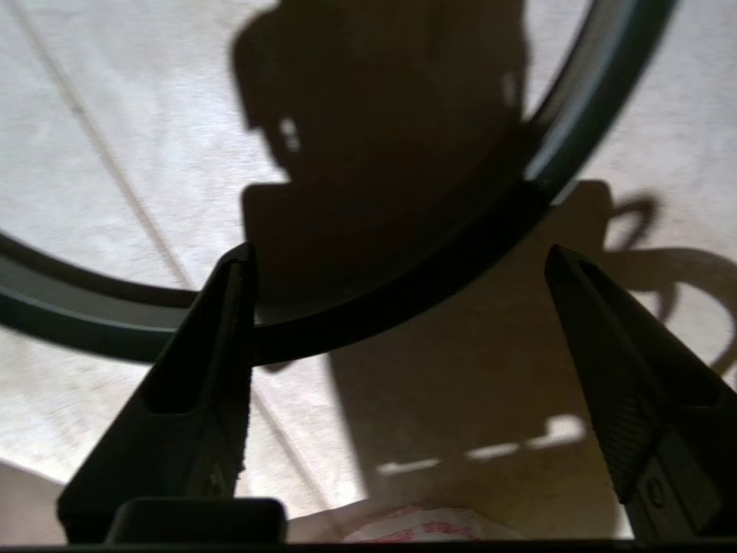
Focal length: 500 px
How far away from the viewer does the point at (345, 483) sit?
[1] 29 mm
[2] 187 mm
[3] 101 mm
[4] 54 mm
[2] 187 mm
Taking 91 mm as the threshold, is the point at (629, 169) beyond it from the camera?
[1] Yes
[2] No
[1] Yes
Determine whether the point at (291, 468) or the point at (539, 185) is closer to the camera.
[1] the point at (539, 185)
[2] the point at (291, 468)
[1] the point at (539, 185)
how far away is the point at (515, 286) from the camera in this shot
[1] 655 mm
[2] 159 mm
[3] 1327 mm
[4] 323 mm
[2] 159 mm
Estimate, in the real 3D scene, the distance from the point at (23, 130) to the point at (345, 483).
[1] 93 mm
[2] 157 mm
[2] 157 mm
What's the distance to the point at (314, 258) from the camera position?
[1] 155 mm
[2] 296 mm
[1] 155 mm
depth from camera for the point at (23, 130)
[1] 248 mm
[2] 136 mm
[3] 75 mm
[2] 136 mm
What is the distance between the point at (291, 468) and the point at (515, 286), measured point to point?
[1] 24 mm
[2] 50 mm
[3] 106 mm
[3] 106 mm
